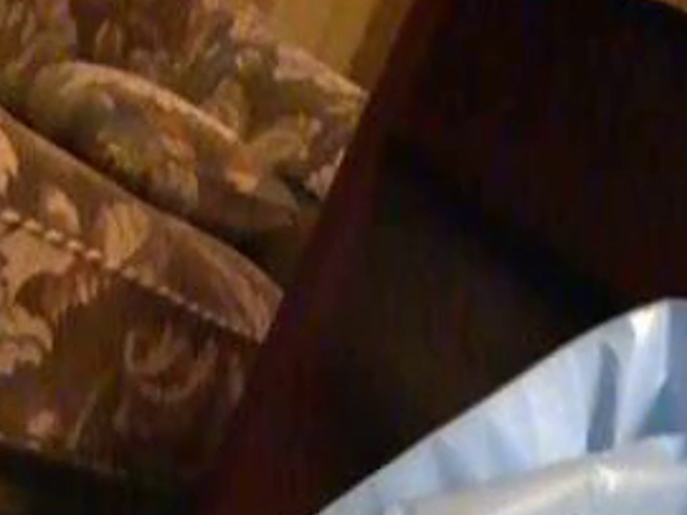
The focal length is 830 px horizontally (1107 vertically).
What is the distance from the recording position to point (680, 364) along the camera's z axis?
0.261 m

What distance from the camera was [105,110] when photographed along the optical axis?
112.2 centimetres

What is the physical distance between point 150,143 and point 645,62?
2.462ft

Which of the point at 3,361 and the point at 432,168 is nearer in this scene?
the point at 432,168

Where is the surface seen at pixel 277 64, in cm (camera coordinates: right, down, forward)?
(-13.1, -27.7, 162.9)

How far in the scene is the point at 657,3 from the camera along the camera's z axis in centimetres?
50.7

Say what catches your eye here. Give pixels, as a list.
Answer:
- film (650,503)

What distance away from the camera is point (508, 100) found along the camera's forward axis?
1.827 ft

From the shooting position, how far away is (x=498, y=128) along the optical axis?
55.7cm

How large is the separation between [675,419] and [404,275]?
34.8cm

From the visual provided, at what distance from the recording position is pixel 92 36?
147.8 cm

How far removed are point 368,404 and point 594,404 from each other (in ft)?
1.123

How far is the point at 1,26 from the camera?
133.7 centimetres

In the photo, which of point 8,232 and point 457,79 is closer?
point 457,79

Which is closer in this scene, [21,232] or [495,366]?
[495,366]

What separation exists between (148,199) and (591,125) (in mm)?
727

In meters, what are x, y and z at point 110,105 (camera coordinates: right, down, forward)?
(-0.318, -0.153, 1.128)

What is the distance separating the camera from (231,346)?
1.014 metres
